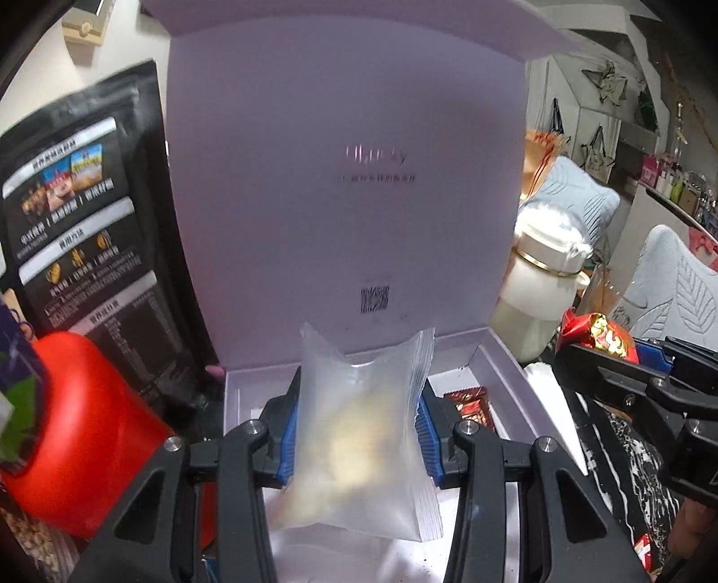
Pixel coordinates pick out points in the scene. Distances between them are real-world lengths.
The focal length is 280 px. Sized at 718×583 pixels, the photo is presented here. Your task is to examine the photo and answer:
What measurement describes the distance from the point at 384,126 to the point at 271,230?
0.271ft

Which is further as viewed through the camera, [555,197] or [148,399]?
[555,197]

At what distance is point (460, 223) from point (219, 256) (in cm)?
14.8

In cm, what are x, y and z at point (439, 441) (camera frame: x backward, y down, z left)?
(-7.2, 4.1, -2.4)

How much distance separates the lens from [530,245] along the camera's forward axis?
0.194 m

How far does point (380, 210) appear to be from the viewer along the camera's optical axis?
14.8 centimetres

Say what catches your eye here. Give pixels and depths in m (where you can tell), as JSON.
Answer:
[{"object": "black pouch", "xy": [85, 232]}, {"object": "box lid", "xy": [346, 170], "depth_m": 0.132}, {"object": "red lid", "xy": [85, 425]}, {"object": "open lilac box", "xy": [489, 354], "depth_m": 0.226}, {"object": "small red wrapper", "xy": [469, 403], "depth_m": 0.215}, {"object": "clear snack packet", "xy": [359, 447]}]

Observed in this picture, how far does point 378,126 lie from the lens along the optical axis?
12.2 cm

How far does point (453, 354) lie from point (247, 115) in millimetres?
237

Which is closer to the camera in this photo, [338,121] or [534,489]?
[534,489]

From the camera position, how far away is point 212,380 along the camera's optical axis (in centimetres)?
21.5

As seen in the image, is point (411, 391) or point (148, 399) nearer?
point (411, 391)

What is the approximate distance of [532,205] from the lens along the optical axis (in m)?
0.203

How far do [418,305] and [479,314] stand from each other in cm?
6.5

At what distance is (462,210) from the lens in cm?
16.0

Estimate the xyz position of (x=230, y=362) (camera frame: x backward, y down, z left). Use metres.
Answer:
(-0.178, 0.042, 0.090)

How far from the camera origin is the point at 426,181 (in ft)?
0.474

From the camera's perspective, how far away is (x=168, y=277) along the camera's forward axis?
14.9cm
